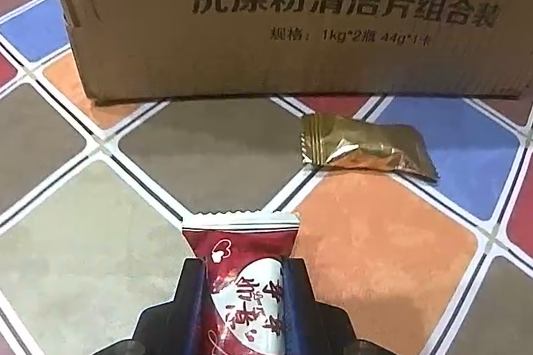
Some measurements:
If a depth cutoff kept only the closer of the red packet @ x=245, y=317 and the gold packet @ x=363, y=147, would the red packet @ x=245, y=317 be cut out?
=> no
If the arm adds an item to the left end of the row formed by the red packet @ x=245, y=317 and the gold packet @ x=363, y=147, which one does it go next to, the red packet @ x=245, y=317 or the gold packet @ x=363, y=147?
=> the red packet
From the camera's angle, does the red packet @ x=245, y=317 head right if it's pushed away from the gold packet @ x=363, y=147?
=> no
